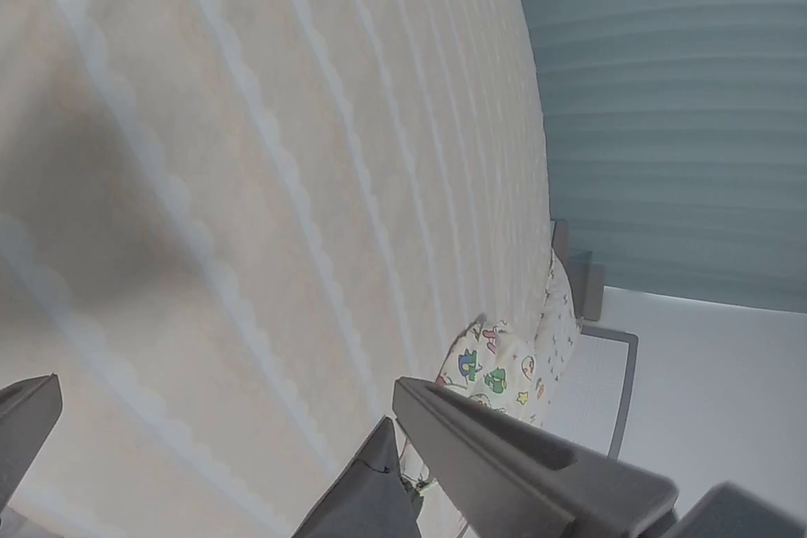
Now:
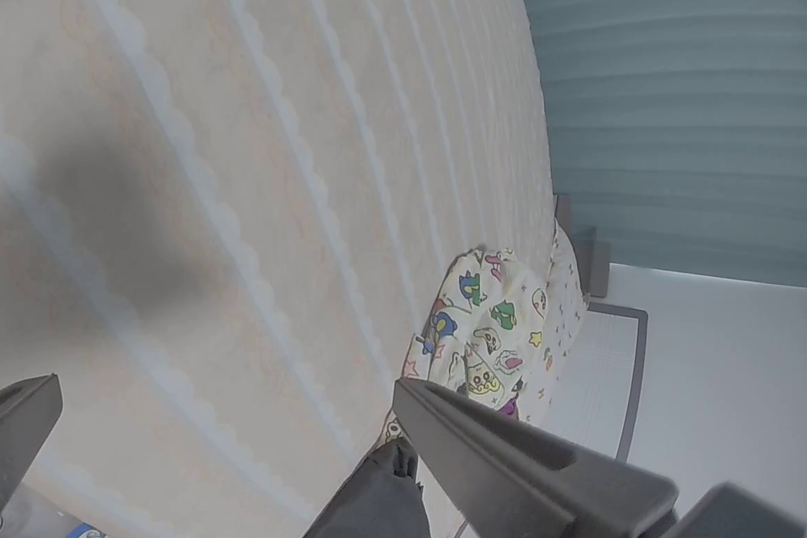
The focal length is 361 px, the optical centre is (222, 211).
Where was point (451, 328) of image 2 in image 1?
hidden
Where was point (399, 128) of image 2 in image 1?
[419, 259]
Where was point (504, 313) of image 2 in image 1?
[496, 378]
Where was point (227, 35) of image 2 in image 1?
[297, 250]
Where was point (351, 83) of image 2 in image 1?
[385, 242]
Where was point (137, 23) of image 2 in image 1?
[233, 271]
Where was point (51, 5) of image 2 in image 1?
[167, 278]
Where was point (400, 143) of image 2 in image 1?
[419, 271]
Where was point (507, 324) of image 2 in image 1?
[498, 388]
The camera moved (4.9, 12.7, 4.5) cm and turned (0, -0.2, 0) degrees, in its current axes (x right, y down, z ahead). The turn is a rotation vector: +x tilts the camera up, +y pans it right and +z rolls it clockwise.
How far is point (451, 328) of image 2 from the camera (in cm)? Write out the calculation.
Same point in image 1: hidden, so can't triangulate
Depth: about 34.8 cm
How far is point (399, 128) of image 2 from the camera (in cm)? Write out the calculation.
Same point in image 1: (419, 259)
Lens distortion: too large to triangulate
Depth: about 30.6 cm
